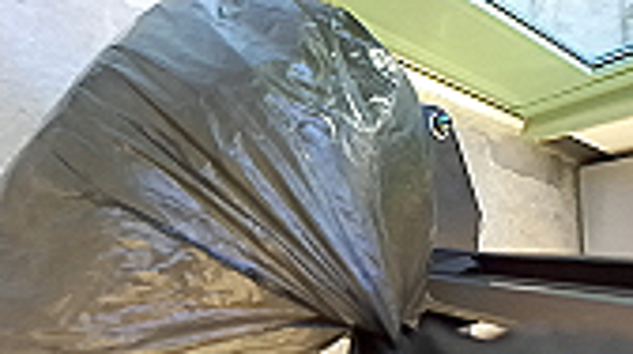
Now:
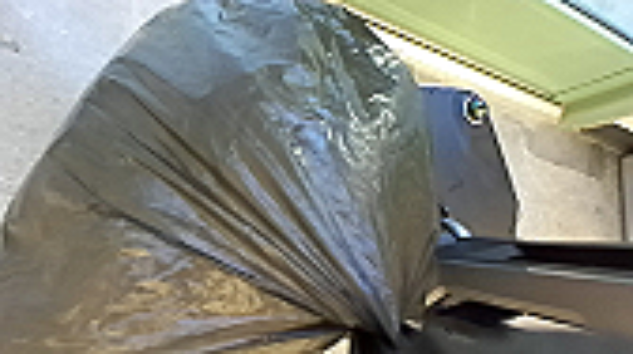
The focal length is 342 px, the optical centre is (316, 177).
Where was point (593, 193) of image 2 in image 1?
[552, 201]
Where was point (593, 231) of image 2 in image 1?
[553, 238]
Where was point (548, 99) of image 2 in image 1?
[512, 114]
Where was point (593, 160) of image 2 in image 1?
[552, 170]
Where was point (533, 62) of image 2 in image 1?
[496, 78]
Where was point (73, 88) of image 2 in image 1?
[41, 97]
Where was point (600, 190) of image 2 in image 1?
[559, 198]
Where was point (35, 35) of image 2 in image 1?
[0, 42]
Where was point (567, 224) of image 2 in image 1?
[529, 231]
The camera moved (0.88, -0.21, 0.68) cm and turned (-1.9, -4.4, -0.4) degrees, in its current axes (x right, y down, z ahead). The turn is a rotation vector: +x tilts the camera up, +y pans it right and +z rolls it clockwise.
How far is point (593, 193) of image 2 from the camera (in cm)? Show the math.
Same point in image 1: (552, 201)
Lens distortion: small
With the camera's turn undone = (552, 201) rotated by (1.9, 4.4, 0.4) degrees = (592, 193)
Disparity in x = 592 − 593 = -1 px, too small to triangulate
Depth by eye ≈ 131.1 cm
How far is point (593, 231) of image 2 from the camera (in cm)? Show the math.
Same point in image 1: (553, 238)
Lens distortion: small
With the camera's turn undone = (553, 238) rotated by (1.9, 4.4, 0.4) degrees = (592, 231)
Disparity in x = 592 − 593 = -1 px, too small to triangulate
Depth by eye ≈ 128.6 cm
